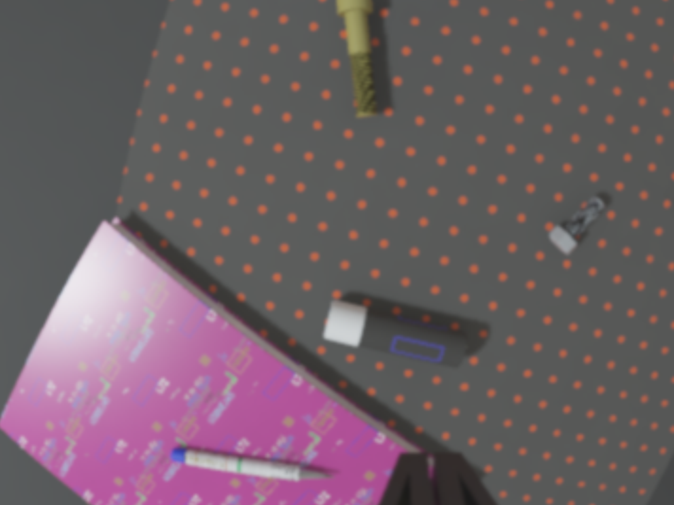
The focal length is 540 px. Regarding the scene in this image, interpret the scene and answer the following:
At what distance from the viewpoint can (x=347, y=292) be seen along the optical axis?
0.850ft

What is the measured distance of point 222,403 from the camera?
0.854 feet

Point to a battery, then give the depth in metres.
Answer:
[396, 335], 0.243 metres

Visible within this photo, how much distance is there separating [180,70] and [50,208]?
4.07 inches

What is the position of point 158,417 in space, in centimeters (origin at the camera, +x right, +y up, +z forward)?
(-9.4, -8.6, 26.5)

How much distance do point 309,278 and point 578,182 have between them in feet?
0.454

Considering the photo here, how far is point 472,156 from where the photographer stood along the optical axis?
243 mm

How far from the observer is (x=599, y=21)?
22.5cm

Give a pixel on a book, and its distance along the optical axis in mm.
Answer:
(201,392), 260 mm

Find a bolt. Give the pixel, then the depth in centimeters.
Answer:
[576, 226], 23.5 centimeters

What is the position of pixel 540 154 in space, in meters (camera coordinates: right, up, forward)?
(0.096, 0.047, 0.240)

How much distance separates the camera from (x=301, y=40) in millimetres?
239

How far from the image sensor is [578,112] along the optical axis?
0.770ft

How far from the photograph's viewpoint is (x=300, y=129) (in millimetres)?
247

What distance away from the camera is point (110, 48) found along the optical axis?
24.6 centimetres

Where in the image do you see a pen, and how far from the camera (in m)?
[245, 464], 0.259 m
